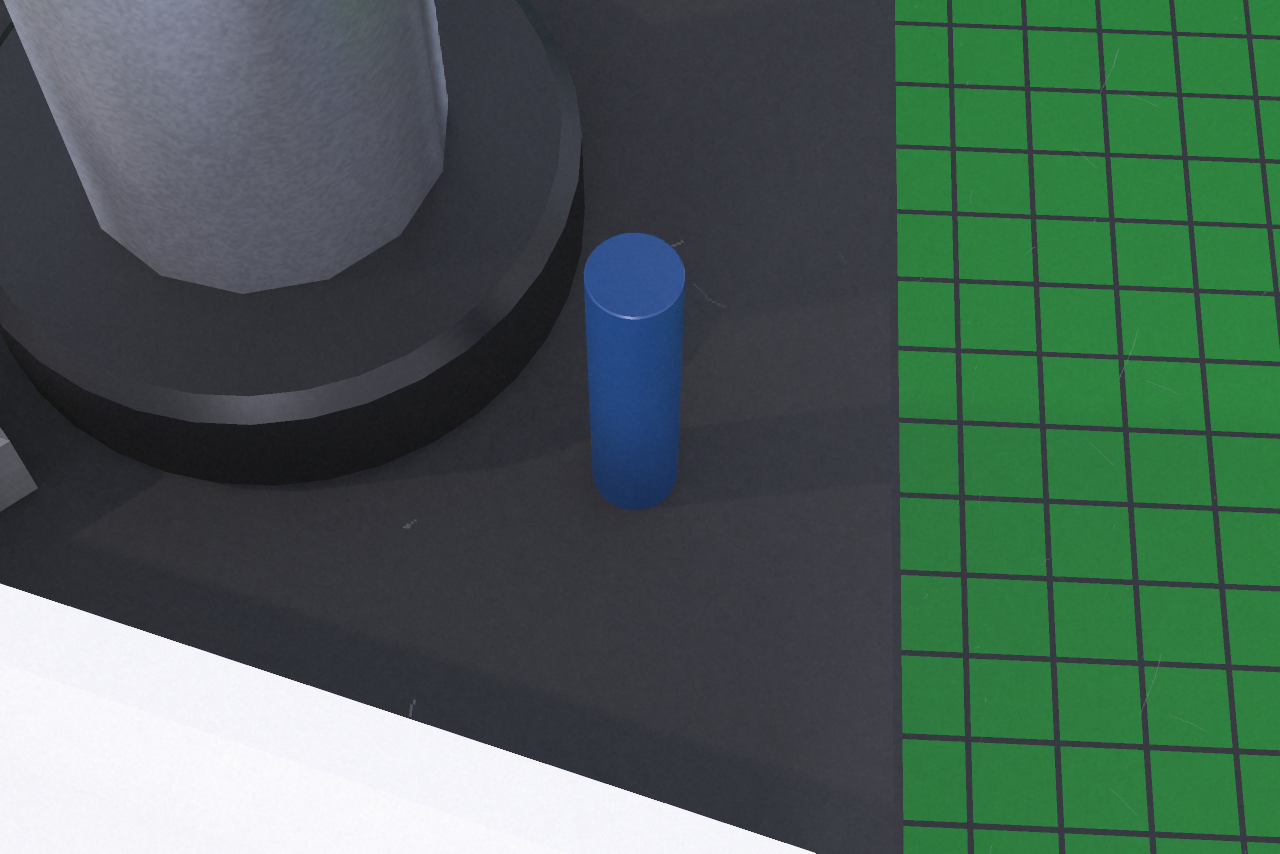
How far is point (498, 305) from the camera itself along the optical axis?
0.40 meters

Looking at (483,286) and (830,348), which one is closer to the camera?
(483,286)

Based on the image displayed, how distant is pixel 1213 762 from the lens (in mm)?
1061

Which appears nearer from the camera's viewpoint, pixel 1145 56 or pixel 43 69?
pixel 43 69

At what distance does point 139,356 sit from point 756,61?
0.521 ft

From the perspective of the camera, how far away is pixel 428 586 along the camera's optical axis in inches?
16.23

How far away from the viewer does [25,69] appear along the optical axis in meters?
0.43

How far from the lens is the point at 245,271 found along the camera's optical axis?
1.297 ft

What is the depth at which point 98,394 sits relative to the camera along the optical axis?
0.40m

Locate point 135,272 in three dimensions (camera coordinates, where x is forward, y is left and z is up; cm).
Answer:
(40.4, 9.8, 3.0)

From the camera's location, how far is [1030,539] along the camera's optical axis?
3.664 ft

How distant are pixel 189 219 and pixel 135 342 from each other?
0.03 m

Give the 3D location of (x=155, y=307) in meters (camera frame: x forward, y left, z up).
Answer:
(0.401, 0.093, 0.023)

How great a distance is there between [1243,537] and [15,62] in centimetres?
83.7

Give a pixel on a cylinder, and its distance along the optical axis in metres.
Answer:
(634, 366), 0.366 metres

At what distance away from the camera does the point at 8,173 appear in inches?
16.33

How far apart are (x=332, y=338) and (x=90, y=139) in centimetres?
5.9

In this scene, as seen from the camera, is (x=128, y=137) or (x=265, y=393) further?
(x=265, y=393)
